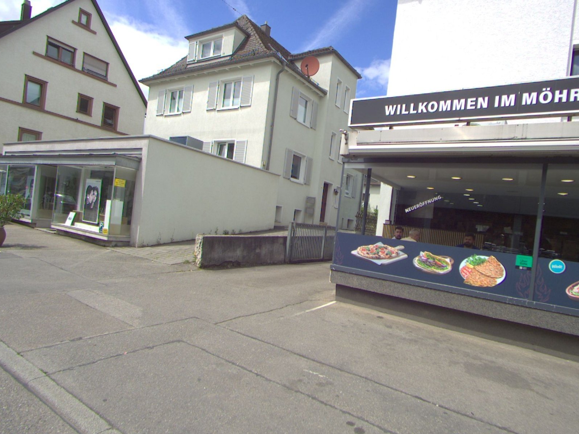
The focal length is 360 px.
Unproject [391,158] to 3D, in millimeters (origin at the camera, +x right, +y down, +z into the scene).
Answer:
(1769, -974, 6147)

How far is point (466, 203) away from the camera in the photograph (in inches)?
494

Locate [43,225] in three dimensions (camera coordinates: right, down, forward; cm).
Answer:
(-873, 32, 1321)

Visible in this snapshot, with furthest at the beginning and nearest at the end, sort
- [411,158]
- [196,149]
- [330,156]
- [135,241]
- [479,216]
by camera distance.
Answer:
[330,156] → [479,216] → [196,149] → [135,241] → [411,158]

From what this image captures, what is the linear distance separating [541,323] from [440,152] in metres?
2.70

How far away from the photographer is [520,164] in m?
5.03

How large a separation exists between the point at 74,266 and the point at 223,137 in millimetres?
10816

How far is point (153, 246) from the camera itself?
10736 mm

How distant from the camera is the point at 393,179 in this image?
26.2 feet

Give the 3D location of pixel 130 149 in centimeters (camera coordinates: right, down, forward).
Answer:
(-470, -191, 1093)

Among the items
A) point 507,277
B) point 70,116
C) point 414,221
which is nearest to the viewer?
point 507,277

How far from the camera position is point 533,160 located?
4904 millimetres

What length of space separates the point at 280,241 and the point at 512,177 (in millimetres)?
6701

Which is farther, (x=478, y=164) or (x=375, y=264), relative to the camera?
(x=375, y=264)

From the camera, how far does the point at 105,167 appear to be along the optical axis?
10.6 m

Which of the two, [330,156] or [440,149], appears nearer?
[440,149]

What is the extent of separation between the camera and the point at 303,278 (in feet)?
29.5

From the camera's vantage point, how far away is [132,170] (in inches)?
413

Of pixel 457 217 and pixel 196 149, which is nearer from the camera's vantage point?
pixel 196 149

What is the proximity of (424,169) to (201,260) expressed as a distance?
5458 mm

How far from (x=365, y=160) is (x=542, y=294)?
3.37 m

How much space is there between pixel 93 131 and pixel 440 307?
2485cm

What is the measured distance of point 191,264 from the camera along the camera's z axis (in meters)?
8.70
